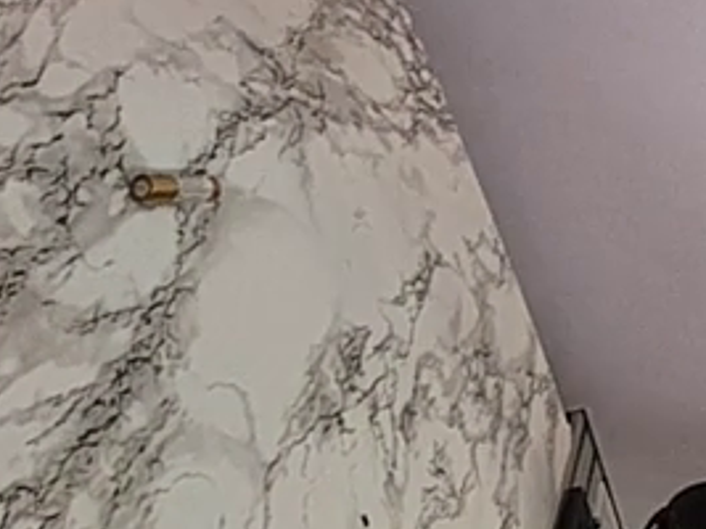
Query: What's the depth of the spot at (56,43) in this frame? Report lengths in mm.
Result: 290 mm
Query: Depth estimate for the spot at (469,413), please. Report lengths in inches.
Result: 20.7 in
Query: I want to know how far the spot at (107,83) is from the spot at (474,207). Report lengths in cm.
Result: 40.3 cm
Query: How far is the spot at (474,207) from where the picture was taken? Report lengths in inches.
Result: 26.4 in
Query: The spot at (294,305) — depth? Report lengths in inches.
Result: 15.0 in
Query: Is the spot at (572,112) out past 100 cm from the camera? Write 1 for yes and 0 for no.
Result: 0
